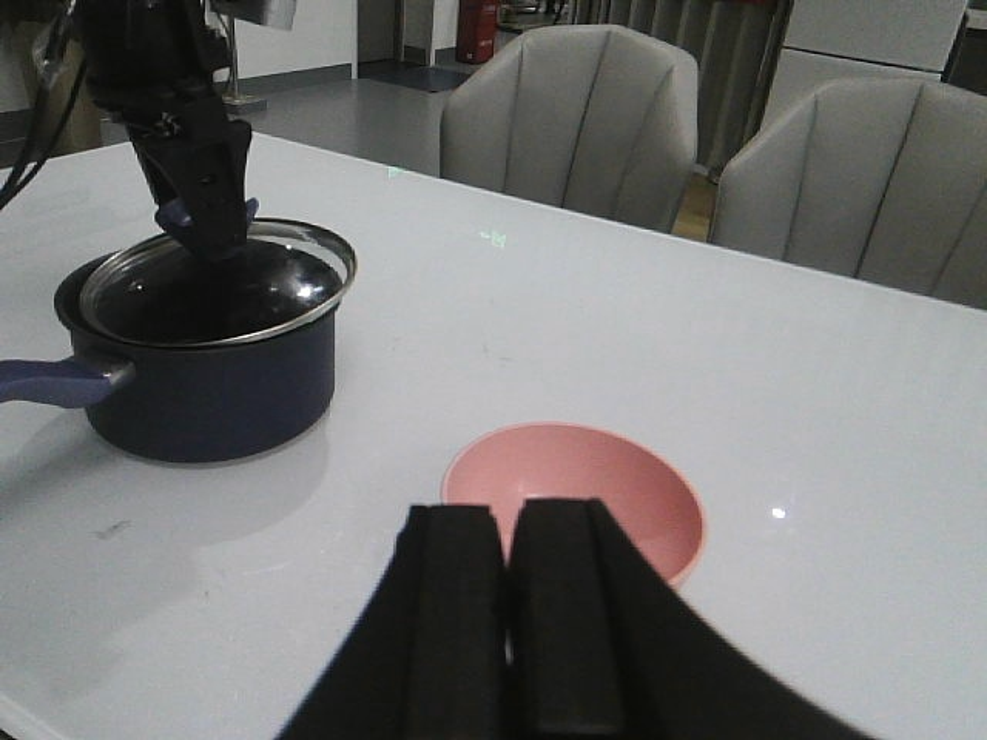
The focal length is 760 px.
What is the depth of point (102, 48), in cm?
39.7
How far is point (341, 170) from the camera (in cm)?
102.8
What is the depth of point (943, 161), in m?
1.165
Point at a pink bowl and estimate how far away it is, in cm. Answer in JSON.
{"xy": [543, 458], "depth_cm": 44.7}
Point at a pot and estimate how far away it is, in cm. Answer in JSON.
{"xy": [182, 376], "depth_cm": 43.4}
